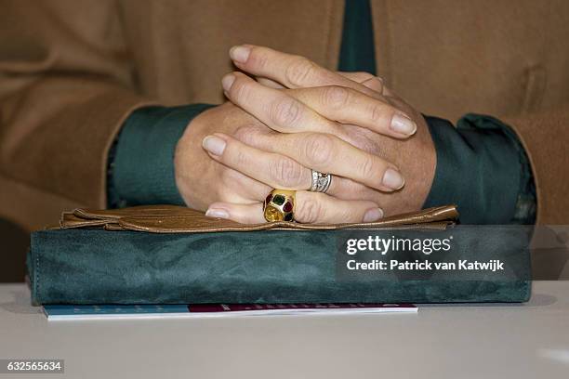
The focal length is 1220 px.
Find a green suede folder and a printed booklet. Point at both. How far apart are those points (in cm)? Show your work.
Green suede folder: pixel (262, 267), depth ≈ 70.4 cm
Printed booklet: pixel (211, 311), depth ≈ 71.4 cm
Difference across the image ≈ 4.0 cm
Depth difference = 71.4 - 70.4 = 1.0 cm
Distance = √(difference across the image² + depth difference²) = √(4.0² + 1.0²) = 4.1 cm
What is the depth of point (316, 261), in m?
0.704
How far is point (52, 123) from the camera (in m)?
1.050
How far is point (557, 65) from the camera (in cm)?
104.8
